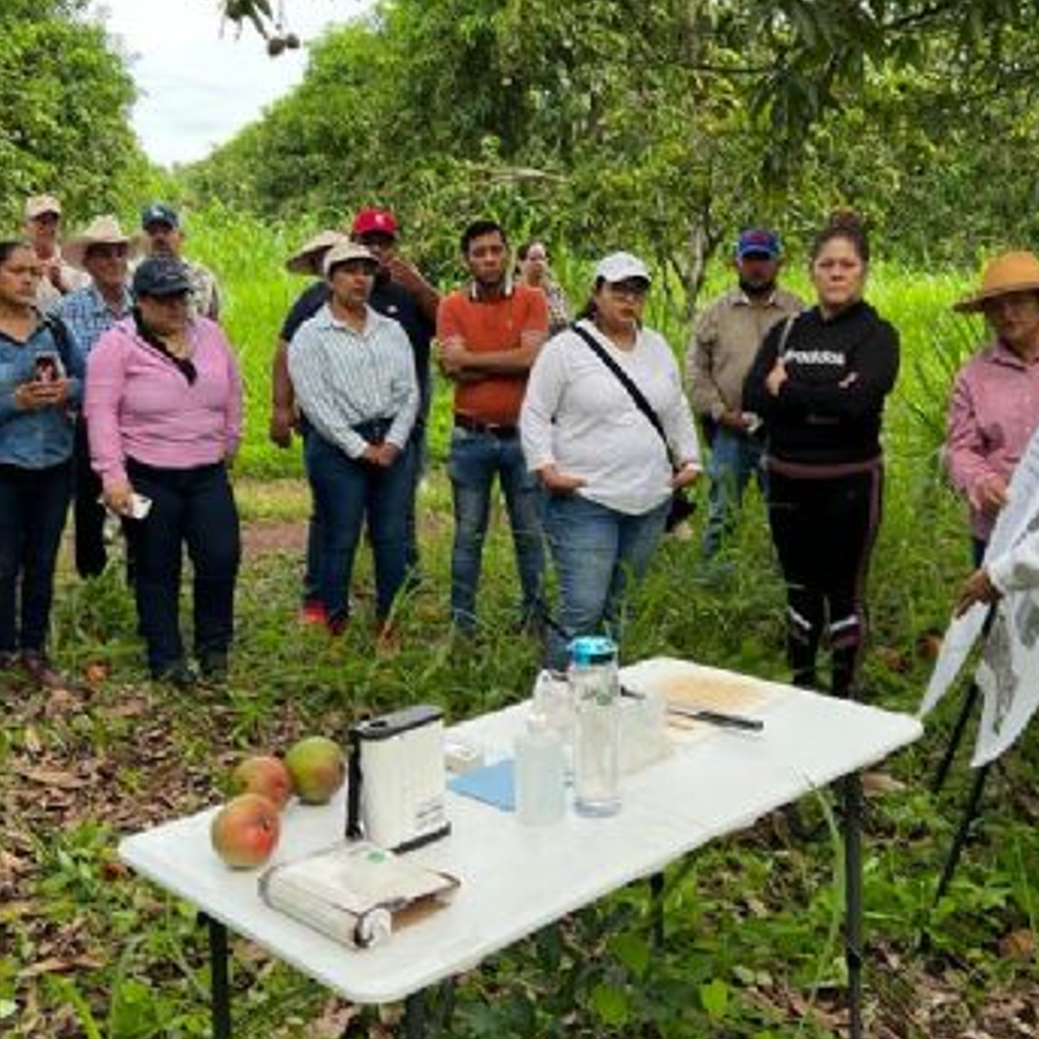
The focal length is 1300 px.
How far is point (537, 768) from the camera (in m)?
2.240
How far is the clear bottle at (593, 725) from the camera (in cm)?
231.2
